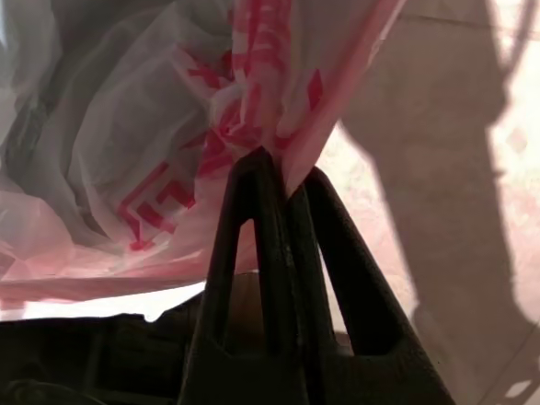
Query: How long would a straight line from pixel (486,281) to pixel (426,301) be (centimeters)? Return JSON.
Result: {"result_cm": 5.5}
Query: Work out whether pixel (496,202) or pixel (426,301) is the more distant one. Return JSON.
Result: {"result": "pixel (426,301)"}
Query: Is pixel (465,204) less than 30 cm away from where the picture was taken? Return JSON.
Result: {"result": false}
